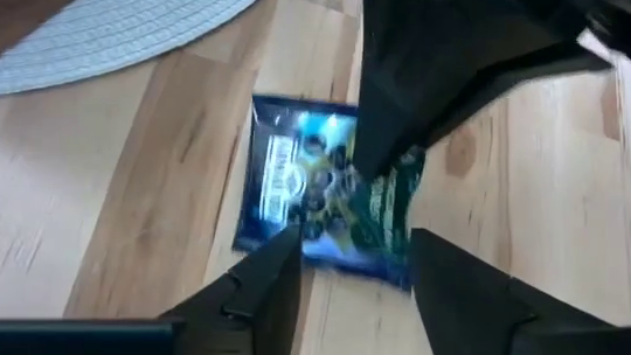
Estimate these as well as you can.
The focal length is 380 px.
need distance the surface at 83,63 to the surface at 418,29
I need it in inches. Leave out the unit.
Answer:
5.5
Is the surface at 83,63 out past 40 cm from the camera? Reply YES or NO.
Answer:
NO.
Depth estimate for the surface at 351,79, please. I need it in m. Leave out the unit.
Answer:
0.193
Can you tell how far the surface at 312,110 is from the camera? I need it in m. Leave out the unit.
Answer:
0.157
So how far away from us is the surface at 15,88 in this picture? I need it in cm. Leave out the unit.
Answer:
15.2
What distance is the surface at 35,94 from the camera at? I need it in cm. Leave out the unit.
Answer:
15.5
